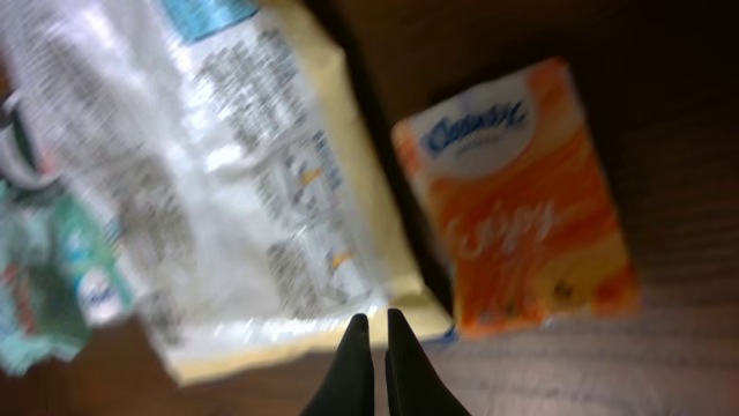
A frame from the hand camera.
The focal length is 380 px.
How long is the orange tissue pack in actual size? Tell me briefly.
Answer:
Roughly 6.6 cm at its longest.
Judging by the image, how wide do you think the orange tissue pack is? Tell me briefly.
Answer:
Roughly 4.4 cm.
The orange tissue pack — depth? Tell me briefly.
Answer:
About 10.1 cm from the camera.
